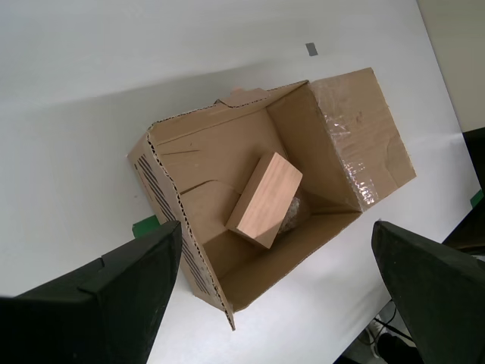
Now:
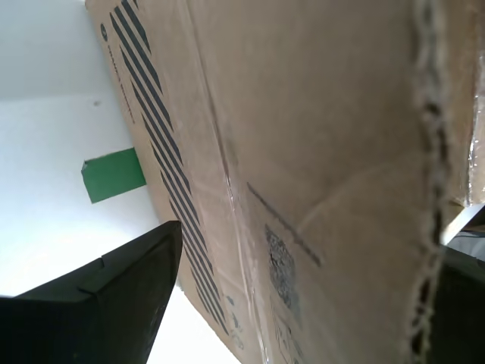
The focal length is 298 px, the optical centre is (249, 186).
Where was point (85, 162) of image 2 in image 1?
[133, 225]
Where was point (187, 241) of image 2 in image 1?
[183, 250]
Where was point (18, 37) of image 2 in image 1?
[103, 176]
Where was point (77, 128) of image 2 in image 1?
[128, 209]
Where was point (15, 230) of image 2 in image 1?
hidden
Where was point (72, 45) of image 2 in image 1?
[123, 174]
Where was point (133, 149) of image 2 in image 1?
[155, 215]
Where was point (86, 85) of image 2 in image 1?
[130, 189]
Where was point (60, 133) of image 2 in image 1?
[121, 213]
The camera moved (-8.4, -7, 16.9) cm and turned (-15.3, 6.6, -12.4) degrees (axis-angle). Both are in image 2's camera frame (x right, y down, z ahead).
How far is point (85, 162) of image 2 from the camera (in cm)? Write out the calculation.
Same point in image 1: (133, 225)
Lens distortion: small
Corrected for the turn = (133, 225) rotated by (15.3, -6.6, 12.4) degrees = (92, 114)
Parallax in y = 114 - 162 = -48 px
Pixels from centre = 114 - 186 = -72 px
Depth = (focal length * move down - pixels from centre * move ahead) / parallax = (298 * (-7) - (-72) * 16.9) / (-48) = (-2086 - (-1216.8)) / (-48) = -869.2 / (-48) = 18.1 cm
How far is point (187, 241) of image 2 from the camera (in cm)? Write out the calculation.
Same point in image 1: (183, 250)
Lens distortion: small
Corrected for the turn = (183, 250) rotated by (15.3, -6.6, 12.4) degrees = (143, 151)
Parallax in y = 151 - 241 = -90 px
Pixels from centre = 151 - 186 = -35 px
Depth = (focal length * move down - pixels from centre * move ahead) / parallax = (298 * (-7) - (-35) * 16.9) / (-90) = (-2086 - (-591.5)) / (-90) = -1494.5 / (-90) = 16.6 cm
